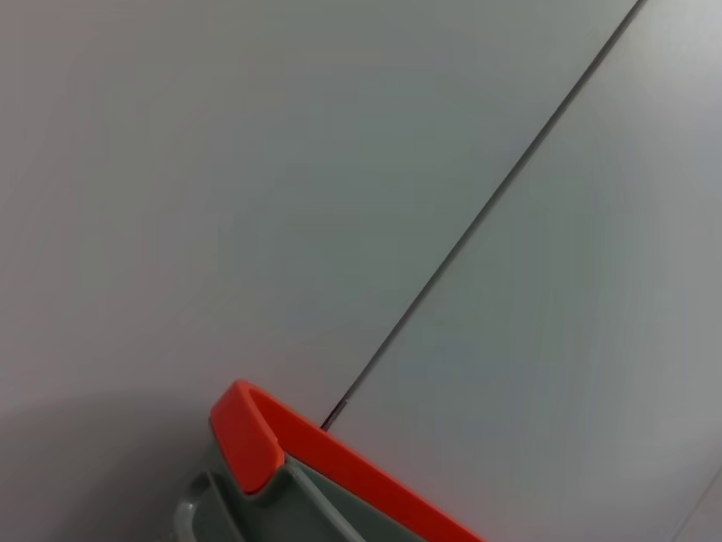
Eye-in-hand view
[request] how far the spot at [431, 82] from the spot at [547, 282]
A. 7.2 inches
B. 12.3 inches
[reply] A
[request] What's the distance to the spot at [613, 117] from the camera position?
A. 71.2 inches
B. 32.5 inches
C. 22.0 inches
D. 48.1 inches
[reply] C
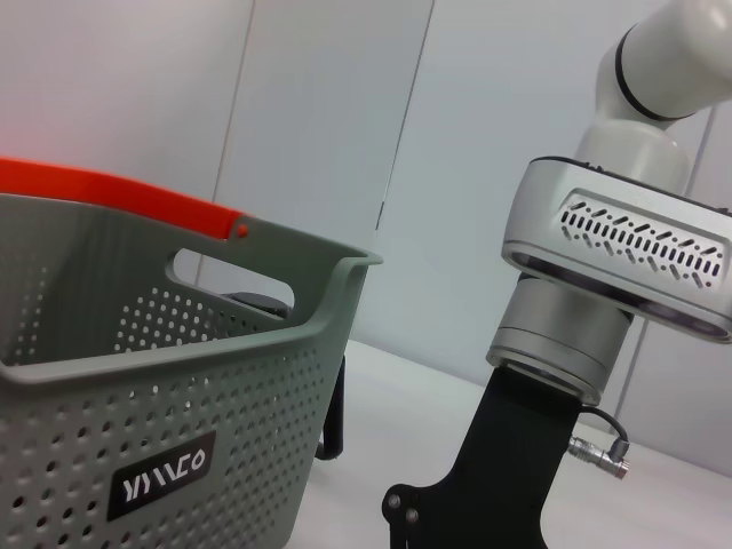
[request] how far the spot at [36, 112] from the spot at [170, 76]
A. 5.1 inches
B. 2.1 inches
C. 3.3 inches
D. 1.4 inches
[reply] A
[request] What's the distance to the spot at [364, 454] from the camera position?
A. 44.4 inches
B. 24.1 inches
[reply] B
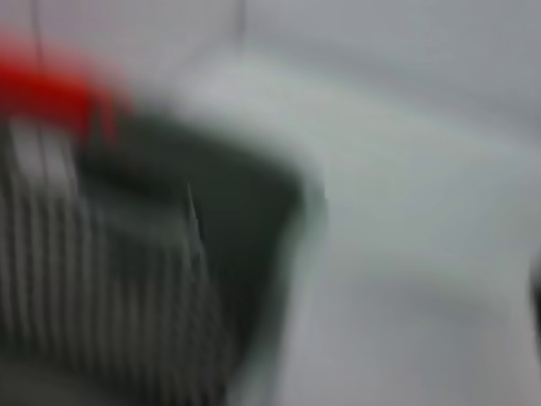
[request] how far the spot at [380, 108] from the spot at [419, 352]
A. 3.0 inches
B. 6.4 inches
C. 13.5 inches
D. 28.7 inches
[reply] C
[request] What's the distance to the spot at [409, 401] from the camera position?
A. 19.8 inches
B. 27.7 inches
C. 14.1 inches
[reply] A
